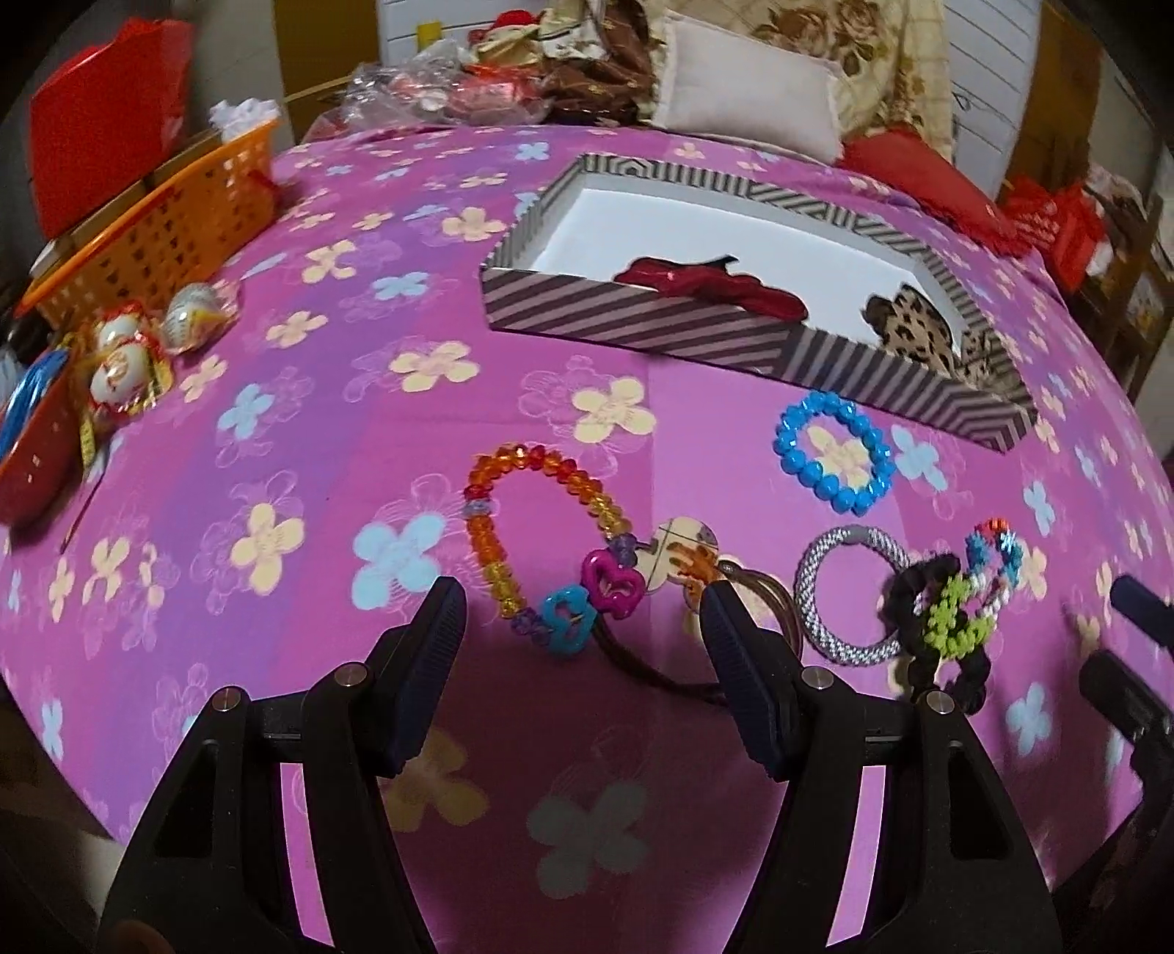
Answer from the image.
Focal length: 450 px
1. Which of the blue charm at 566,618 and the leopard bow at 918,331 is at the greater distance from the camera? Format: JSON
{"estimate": "leopard bow"}
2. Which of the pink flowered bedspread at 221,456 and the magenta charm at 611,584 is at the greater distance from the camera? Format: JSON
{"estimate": "pink flowered bedspread"}
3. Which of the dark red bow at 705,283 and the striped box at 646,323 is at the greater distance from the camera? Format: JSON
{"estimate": "striped box"}
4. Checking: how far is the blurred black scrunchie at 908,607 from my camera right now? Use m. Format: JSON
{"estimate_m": 0.128}
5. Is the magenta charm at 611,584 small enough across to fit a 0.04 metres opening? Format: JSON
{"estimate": true}
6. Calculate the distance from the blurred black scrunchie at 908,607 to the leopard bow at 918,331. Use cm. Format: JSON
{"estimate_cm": 14.8}
